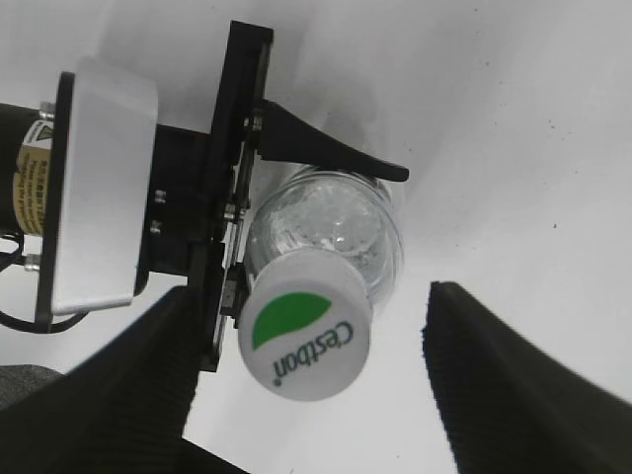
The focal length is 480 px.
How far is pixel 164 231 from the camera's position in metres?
0.19

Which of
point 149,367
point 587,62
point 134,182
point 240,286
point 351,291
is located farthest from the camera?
point 587,62

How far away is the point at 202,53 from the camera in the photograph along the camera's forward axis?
27.7cm

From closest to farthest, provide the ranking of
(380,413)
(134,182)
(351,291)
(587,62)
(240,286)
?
(351,291)
(134,182)
(240,286)
(587,62)
(380,413)

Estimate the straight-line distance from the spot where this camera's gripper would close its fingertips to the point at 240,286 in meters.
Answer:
0.11

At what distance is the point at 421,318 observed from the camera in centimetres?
28.6

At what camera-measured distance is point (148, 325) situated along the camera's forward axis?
95 millimetres

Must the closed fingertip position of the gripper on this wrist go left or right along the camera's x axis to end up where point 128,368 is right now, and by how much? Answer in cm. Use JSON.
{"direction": "left", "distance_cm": 3.0}

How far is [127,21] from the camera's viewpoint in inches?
11.01

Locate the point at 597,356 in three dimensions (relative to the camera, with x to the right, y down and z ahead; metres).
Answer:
(0.156, 0.077, 0.273)

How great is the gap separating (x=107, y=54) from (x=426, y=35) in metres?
0.18

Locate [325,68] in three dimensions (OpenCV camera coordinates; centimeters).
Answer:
(0.4, -8.3, 26.9)

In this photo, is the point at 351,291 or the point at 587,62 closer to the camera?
the point at 351,291

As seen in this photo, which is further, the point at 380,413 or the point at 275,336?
the point at 380,413

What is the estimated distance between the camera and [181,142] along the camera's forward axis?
0.647ft

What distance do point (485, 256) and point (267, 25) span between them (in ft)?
0.58

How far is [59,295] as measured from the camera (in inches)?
5.35

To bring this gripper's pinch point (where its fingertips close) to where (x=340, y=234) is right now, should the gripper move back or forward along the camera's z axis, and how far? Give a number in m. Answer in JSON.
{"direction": "forward", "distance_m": 0.055}

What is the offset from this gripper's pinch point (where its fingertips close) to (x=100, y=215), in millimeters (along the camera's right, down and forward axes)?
(-59, -26, 13)

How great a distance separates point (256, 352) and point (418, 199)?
0.603ft

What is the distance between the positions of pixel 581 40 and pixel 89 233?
245mm

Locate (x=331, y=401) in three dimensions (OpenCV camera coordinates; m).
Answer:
(0.008, 0.114, 0.304)

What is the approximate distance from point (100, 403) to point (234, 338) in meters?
0.24

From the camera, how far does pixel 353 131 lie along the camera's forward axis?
27.3 cm

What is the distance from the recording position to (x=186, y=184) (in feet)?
0.62

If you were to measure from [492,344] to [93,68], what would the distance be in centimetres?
11.9

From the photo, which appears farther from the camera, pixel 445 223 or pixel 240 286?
pixel 445 223
